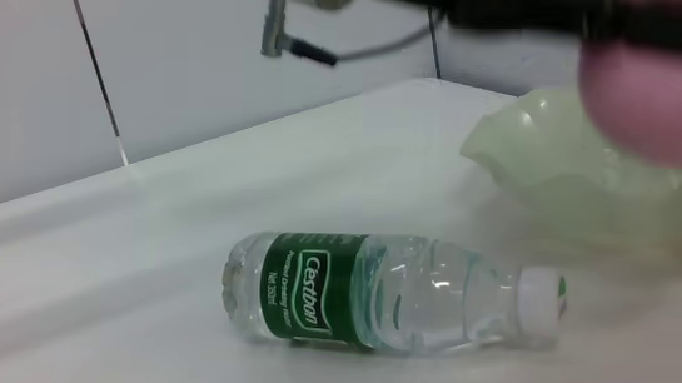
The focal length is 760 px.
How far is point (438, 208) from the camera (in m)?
0.564
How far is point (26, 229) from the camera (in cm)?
71.3
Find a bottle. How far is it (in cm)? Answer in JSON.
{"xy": [383, 291], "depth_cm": 37.5}
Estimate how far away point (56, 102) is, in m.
0.821
